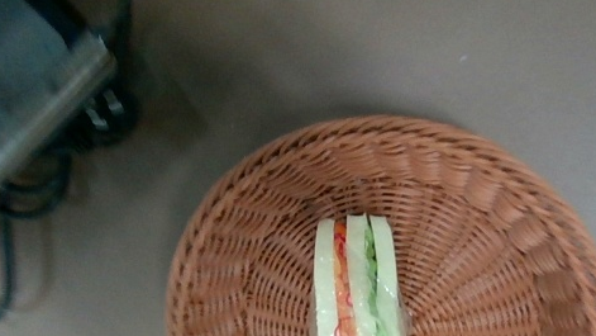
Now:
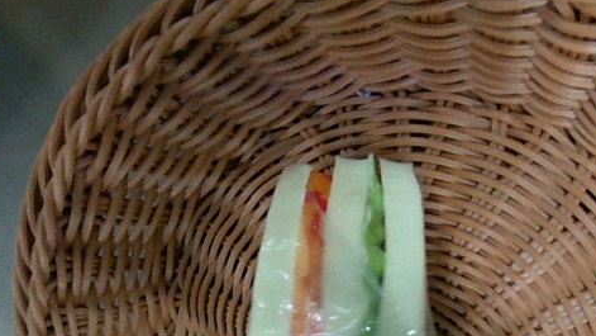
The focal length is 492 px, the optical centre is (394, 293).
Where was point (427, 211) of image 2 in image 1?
[394, 240]
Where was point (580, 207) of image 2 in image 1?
[471, 234]
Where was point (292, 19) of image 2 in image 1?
[326, 154]
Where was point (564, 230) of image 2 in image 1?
[464, 246]
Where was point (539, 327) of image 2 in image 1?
[456, 297]
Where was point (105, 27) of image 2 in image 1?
[205, 145]
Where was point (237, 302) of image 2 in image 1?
[287, 296]
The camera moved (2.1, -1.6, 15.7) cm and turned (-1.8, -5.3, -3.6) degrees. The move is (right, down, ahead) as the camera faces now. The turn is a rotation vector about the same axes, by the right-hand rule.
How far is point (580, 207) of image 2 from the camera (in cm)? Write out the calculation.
Match in image 1: (471, 234)
Lens distortion: small
Without the rotation = (471, 234) rotated by (1.8, 5.3, 3.6) degrees = (523, 223)
Parallax in x = 523 − 580 = -57 px
Pixels from centre = 523 − 394 = 129 px
Depth = (focal length × move right − pixels from centre × move ahead) ÷ parallax = (492 × 2.1 − 129 × 15.7) ÷ (-57) = (1033.2 − 2025.3) ÷ (-57) = -992.1 ÷ (-57) = 17.4 cm
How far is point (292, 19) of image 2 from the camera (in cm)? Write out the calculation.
Match in image 1: (326, 154)
Lens distortion: small
Without the rotation = (326, 154) rotated by (1.8, 5.3, 3.6) degrees = (381, 136)
Parallax in y = 136 − 19 = 117 px
Pixels from centre = 136 − 293 = -157 px
Depth = (focal length × move down − pixels from centre × move ahead) ÷ parallax = (492 × (-1.6) − (-157) × 15.7) ÷ 117 = (-787.2 − (-2464.9)) ÷ 117 = 1677.7 ÷ 117 = 14.3 cm
